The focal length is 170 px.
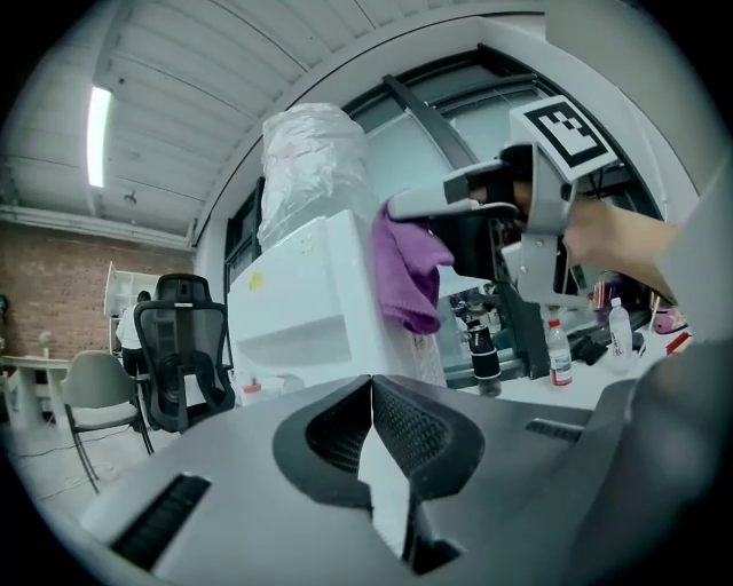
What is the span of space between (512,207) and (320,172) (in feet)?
0.933

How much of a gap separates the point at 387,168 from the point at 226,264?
2183mm

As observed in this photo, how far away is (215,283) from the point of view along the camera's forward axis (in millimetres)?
1692

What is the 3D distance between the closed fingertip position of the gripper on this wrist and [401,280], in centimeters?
7.1

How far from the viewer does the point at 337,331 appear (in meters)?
0.177

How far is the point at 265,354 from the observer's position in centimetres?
24.0

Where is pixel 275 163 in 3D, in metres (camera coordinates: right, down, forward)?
(-0.197, -0.274, 0.287)

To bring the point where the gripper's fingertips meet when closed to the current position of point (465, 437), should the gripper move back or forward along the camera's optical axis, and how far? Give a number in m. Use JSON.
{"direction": "back", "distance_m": 0.068}

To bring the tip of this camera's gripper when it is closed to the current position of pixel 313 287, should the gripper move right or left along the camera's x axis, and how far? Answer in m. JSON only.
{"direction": "left", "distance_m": 0.059}

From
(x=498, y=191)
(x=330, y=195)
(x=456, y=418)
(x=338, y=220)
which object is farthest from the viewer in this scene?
(x=330, y=195)

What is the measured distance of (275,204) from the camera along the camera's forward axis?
266mm

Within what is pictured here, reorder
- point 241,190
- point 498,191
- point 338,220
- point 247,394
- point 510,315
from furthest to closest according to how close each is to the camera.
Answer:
point 241,190, point 510,315, point 247,394, point 338,220, point 498,191

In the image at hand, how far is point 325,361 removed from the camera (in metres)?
0.186

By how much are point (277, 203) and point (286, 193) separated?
0.023 metres

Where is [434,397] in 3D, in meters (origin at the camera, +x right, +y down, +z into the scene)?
(0.030, 0.048, 0.069)

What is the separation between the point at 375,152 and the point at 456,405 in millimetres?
1313

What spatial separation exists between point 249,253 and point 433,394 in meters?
2.096

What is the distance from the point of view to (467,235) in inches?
5.77

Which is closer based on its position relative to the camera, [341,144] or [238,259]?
[341,144]

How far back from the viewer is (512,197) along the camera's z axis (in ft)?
0.310

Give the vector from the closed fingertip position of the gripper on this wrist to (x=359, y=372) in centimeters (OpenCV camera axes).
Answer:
(-1.6, 1.0, 2.0)

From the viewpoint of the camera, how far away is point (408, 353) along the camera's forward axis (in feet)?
0.553

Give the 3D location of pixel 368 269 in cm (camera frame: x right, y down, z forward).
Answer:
(-0.1, -1.9, 14.2)

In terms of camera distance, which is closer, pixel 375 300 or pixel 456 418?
pixel 456 418

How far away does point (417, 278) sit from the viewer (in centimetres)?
14.2

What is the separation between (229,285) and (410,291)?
2.417m

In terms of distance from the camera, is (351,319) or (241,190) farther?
(241,190)
